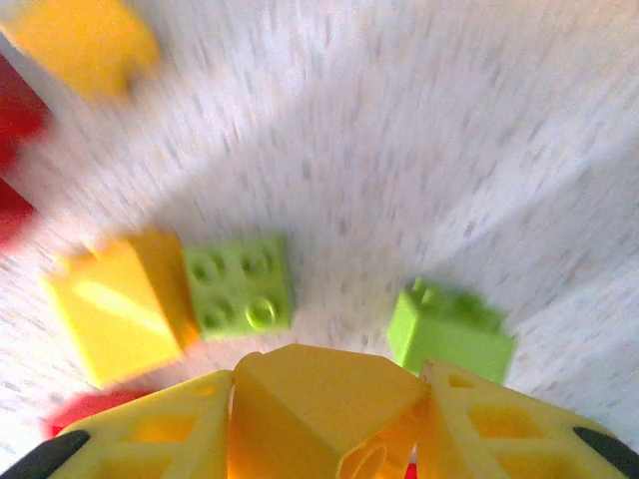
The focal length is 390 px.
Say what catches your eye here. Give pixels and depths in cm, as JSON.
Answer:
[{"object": "held brick", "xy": [319, 399], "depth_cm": 7.5}]

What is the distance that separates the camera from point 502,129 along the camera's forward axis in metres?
0.136

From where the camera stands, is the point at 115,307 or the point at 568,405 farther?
the point at 568,405

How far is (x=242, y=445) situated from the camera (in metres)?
0.079

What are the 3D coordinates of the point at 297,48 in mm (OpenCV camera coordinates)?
(-8, -68, 136)

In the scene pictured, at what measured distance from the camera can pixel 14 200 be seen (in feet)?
0.474

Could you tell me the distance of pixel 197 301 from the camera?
12.8cm

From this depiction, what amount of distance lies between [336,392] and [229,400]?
0.83 inches

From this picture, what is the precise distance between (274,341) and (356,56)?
10.9cm

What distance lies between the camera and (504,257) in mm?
142

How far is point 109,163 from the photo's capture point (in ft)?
0.475

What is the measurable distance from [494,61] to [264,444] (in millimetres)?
137

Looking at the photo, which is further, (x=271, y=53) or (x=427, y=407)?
(x=271, y=53)

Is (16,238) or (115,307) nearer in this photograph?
(115,307)

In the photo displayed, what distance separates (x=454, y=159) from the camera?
138 mm

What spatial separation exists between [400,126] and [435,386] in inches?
3.63

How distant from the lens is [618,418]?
14.8 centimetres

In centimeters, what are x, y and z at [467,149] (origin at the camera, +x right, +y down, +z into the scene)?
(5.2, -3.3, 13.8)
